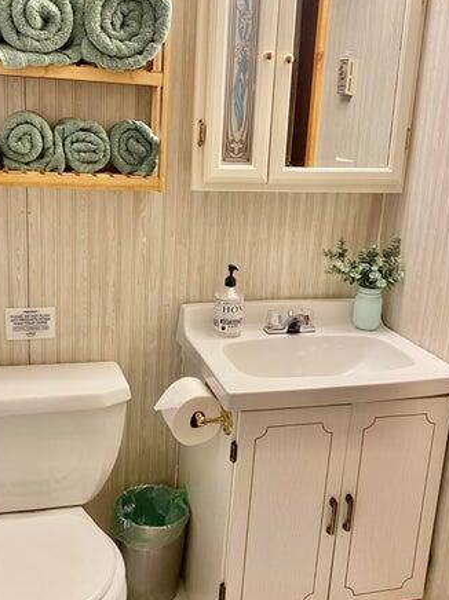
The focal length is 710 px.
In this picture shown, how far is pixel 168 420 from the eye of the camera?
1807mm

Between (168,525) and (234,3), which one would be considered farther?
(168,525)

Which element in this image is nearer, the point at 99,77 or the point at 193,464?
the point at 99,77

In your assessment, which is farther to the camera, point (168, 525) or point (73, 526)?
point (168, 525)

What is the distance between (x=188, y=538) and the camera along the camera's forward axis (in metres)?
2.16

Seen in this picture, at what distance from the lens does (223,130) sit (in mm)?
1907

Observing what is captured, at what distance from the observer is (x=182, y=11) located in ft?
6.21

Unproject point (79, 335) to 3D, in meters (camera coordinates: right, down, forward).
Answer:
(-0.42, 0.10, 2.05)

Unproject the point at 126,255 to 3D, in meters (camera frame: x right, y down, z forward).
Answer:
(-0.28, -0.13, 2.03)

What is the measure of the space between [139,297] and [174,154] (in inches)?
16.8

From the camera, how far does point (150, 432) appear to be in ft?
7.22

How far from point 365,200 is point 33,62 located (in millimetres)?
1073

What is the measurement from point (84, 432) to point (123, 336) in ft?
1.09

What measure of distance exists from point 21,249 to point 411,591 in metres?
1.46

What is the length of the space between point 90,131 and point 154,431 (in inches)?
37.1

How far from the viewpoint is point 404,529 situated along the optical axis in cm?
197

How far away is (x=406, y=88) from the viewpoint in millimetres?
2025

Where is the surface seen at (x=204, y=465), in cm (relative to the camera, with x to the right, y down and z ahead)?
(-6, 47, 198)

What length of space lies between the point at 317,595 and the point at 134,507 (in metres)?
0.62

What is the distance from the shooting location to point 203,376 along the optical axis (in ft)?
6.29

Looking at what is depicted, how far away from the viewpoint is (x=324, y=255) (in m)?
2.21
